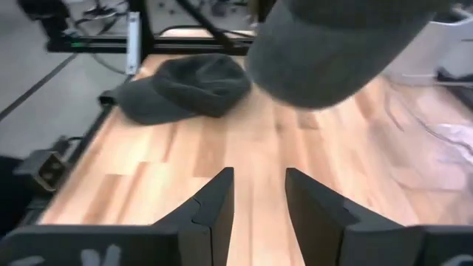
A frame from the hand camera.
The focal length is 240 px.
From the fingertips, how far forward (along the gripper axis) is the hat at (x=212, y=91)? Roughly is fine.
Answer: 349 mm
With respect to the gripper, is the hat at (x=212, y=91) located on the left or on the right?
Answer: Left
